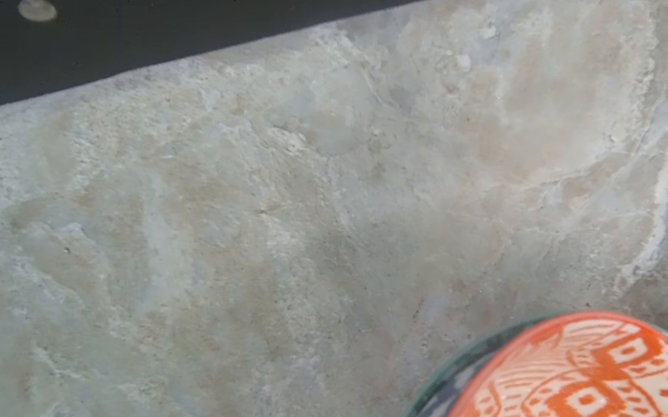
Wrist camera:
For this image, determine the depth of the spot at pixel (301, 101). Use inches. Roughly 8.1in.
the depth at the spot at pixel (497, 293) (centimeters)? Roughly 18.4cm.
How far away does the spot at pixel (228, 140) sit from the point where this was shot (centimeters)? Roughly 20.2cm.
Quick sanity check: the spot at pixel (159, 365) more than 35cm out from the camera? Nope.
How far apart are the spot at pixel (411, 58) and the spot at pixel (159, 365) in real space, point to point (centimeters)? Roughly 14.1cm.
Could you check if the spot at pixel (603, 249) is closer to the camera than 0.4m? Yep.
